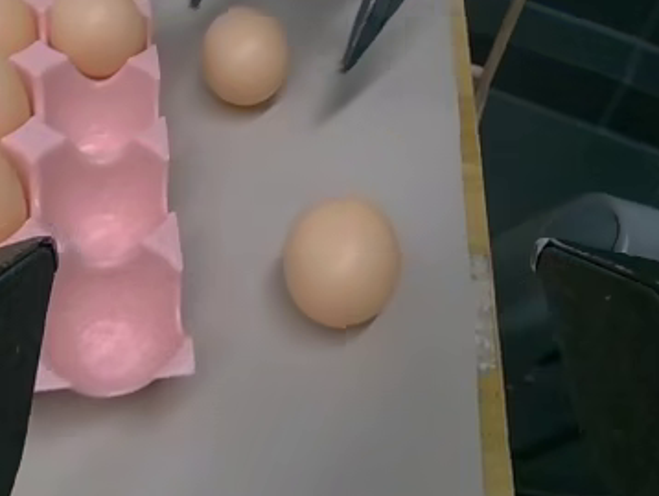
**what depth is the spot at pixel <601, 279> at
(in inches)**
3.7 in

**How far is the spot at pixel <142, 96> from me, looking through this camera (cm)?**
27.3 cm

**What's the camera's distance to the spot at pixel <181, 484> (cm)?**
20.5 cm

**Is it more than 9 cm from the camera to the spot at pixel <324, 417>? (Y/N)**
Y

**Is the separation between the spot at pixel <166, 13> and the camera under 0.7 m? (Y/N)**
Y

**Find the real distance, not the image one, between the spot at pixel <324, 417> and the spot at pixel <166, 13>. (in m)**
0.222 m

